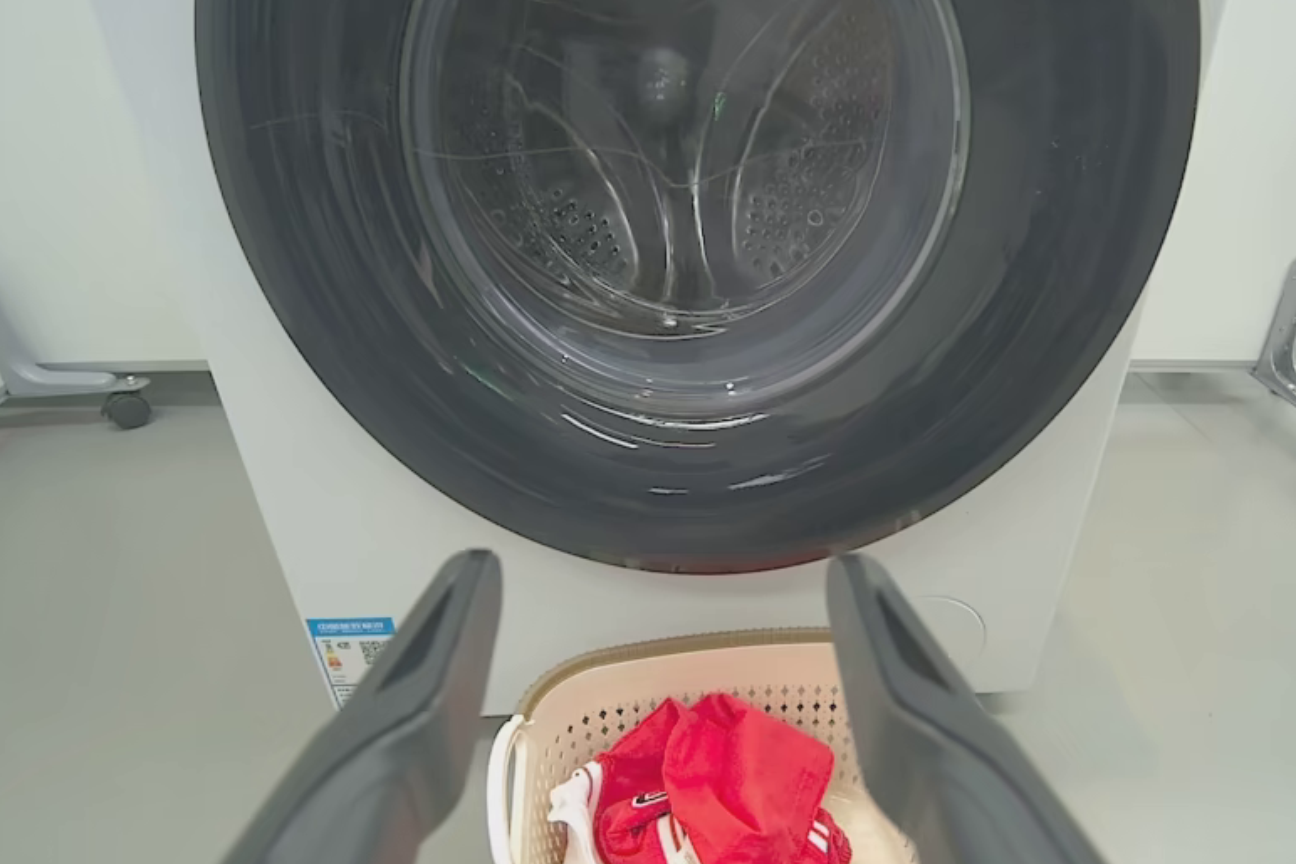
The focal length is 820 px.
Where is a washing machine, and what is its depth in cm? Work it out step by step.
Position in the image: (668, 143)
Opposite edges: (180, 282), (1144, 282)
Apparent span = 1144 − 180 = 964 px
Physical span ≈ 51.6 cm
Depth = focal length × physical span ÷ apparent span = 820 × 51.6 ÷ 964 = 43.9 cm
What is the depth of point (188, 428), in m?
1.14
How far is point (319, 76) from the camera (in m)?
0.40
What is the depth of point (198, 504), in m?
0.97
